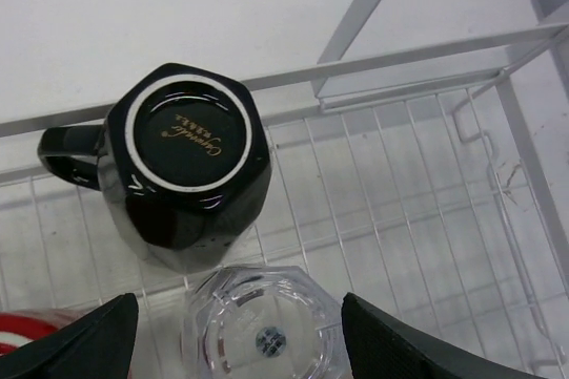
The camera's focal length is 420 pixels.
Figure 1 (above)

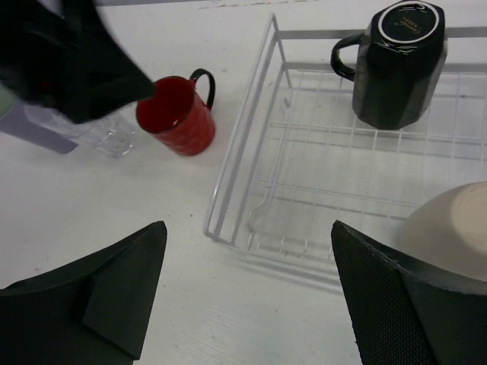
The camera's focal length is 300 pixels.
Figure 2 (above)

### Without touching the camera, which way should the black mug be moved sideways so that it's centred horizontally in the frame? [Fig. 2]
Left

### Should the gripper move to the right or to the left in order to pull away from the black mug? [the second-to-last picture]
Right

